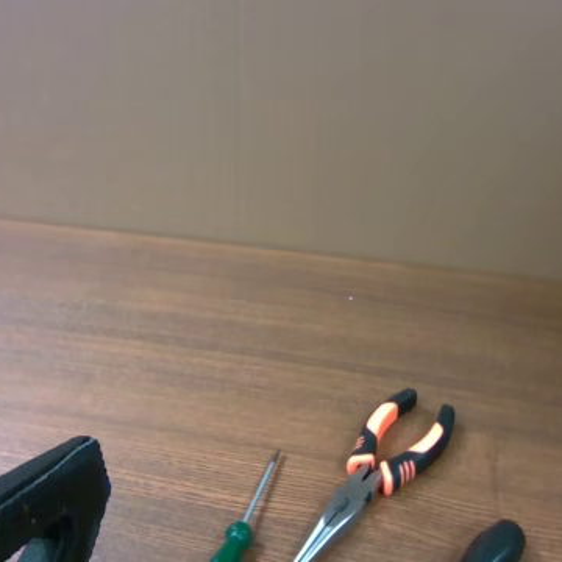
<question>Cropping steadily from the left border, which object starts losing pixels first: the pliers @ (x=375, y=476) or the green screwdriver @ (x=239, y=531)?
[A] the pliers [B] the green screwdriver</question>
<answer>B</answer>
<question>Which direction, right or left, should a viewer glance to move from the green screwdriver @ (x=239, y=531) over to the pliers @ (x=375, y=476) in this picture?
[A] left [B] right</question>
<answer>B</answer>
